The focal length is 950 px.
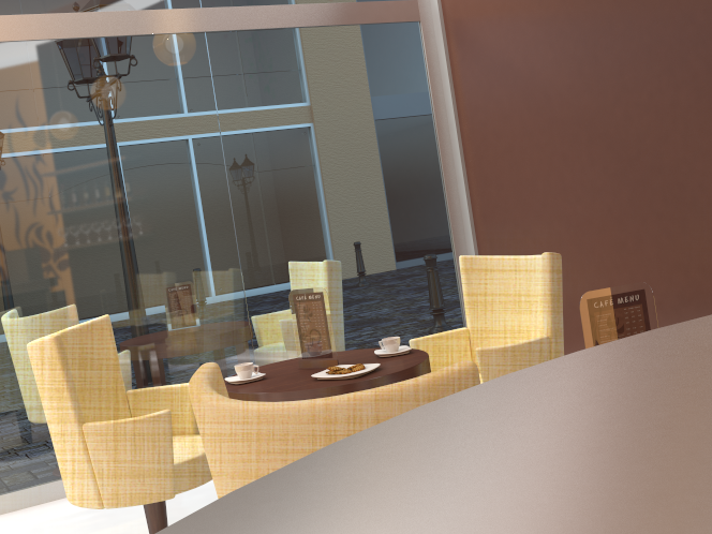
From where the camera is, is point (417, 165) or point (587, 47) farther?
point (417, 165)

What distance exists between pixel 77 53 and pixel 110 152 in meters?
0.59

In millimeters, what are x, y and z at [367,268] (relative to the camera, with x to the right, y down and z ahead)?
(70, 9, 6098)

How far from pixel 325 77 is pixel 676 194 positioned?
7.46 feet

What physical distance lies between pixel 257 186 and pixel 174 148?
0.57 metres

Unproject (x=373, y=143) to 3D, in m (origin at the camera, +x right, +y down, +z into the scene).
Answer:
(0.11, -0.80, 6.14)

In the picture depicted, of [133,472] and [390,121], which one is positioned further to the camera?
[390,121]

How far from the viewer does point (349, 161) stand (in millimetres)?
6052

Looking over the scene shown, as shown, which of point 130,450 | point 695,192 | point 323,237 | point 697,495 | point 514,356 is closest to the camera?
point 697,495

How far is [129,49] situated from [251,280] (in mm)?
1528

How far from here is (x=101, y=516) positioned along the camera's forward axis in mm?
4688

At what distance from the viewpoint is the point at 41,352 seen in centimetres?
348

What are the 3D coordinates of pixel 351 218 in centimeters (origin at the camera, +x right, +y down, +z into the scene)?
(-3, -31, 605)

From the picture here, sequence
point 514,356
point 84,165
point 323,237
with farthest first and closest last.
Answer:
point 323,237
point 84,165
point 514,356

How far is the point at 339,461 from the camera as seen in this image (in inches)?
30.6

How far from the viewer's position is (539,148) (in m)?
5.72

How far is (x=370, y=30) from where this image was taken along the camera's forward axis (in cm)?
615

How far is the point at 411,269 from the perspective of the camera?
626 centimetres

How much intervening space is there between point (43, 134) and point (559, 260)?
9.41 feet

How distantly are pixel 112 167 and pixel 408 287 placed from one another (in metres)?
2.08

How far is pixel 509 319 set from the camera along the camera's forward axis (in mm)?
4511

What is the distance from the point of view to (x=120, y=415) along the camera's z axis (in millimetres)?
4077

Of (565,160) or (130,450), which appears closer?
(130,450)
